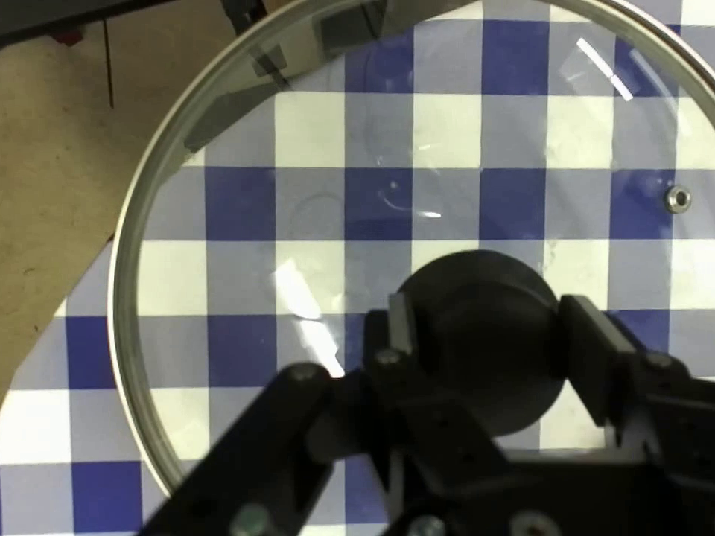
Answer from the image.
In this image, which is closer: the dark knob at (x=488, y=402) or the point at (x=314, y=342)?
That's the dark knob at (x=488, y=402).
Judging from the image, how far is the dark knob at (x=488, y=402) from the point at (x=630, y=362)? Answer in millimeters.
It's about 40 mm.
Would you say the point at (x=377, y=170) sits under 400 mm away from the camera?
Yes.
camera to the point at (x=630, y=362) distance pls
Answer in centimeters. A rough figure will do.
I'd estimate 12 cm.
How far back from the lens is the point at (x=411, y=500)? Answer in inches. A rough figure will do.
Maybe 4 in.
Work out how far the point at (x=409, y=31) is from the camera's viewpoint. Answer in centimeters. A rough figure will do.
The camera is 32 cm from the point at (x=409, y=31).
